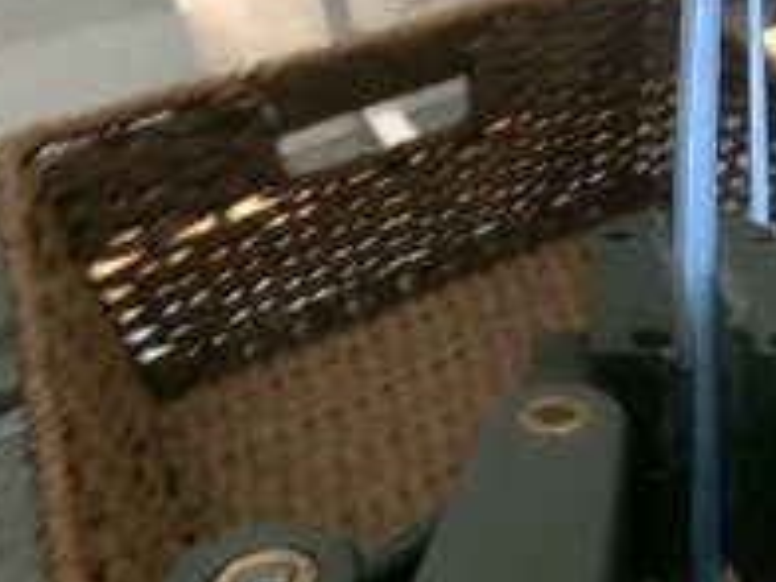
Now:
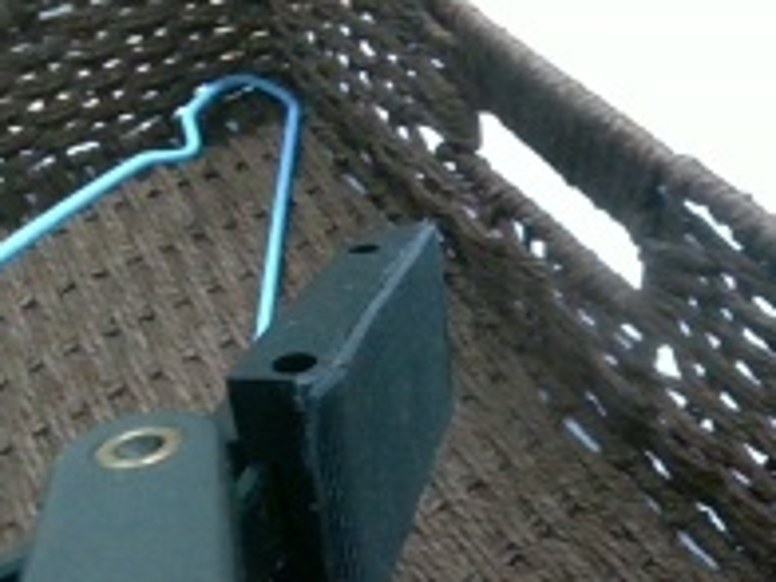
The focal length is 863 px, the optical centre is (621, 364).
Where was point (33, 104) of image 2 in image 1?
[464, 195]
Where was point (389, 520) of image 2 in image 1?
on the gripper
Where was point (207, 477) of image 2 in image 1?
on the gripper
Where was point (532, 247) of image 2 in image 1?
out of view
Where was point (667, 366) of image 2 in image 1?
out of view
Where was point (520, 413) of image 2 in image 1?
out of view
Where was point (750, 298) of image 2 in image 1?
out of view
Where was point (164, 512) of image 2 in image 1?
on the gripper
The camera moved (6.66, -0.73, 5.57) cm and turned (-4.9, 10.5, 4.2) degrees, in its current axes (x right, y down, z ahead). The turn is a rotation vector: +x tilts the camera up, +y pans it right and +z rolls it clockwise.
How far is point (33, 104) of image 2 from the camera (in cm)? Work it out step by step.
In image 1: (464, 195)
Lens distortion: small
With the camera's turn undone = (464, 195) rotated by (4.9, -10.5, -4.2) degrees = (272, 124)
Shift in x = 272 - 33 = 239 px
Pixels from centre = 272 - 621 = -349 px
Depth = (focal length × move right - pixels from centre × move ahead) / shift = (863 × 6.66 - (-349) × 5.57) / 239 = (5747.58 - (-1943.93)) / 239 = 7691.51 / 239 = 32.2 cm
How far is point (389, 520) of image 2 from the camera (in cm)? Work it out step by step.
In image 1: it moves with the camera, so can't triangulate
Depth by eye ≈ 9.2 cm
